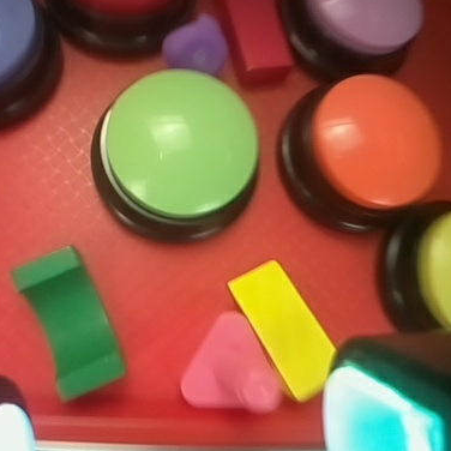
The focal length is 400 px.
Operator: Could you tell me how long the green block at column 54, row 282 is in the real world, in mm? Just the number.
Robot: 59
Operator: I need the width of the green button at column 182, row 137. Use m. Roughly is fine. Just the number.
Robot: 0.07
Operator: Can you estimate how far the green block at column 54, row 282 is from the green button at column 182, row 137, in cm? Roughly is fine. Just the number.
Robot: 9
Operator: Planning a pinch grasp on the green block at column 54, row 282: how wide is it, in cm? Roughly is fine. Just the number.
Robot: 3
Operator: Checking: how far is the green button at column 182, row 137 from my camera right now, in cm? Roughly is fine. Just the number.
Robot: 18
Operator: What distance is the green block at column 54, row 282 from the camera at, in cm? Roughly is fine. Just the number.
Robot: 17
